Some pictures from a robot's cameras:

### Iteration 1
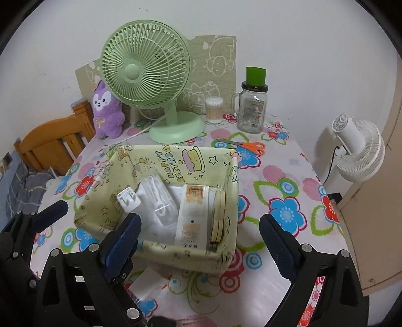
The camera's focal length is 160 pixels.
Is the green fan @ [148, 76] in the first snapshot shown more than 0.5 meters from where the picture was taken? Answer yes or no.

no

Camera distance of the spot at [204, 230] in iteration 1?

approx. 0.206 meters


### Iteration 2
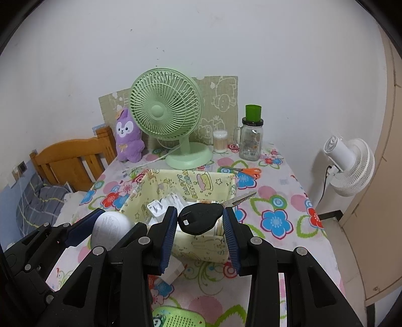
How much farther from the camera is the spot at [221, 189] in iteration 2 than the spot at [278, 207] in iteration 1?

0.082 meters

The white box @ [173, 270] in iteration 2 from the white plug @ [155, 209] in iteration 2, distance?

approx. 0.128 meters

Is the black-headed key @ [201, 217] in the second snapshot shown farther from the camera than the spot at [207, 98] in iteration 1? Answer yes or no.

no

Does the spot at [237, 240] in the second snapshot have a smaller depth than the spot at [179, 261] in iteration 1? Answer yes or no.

yes

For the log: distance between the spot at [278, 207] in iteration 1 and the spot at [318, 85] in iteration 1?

approx. 0.539 meters

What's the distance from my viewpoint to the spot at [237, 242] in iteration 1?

approx. 0.217 meters

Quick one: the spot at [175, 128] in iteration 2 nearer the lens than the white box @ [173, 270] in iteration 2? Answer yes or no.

no

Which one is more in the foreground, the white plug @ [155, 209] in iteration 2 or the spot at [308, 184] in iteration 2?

the white plug @ [155, 209] in iteration 2

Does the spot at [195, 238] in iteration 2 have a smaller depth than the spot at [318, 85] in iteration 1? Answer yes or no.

yes

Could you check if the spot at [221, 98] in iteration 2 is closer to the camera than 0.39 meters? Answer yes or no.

no

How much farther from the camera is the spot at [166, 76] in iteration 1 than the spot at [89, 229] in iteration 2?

0.139 meters

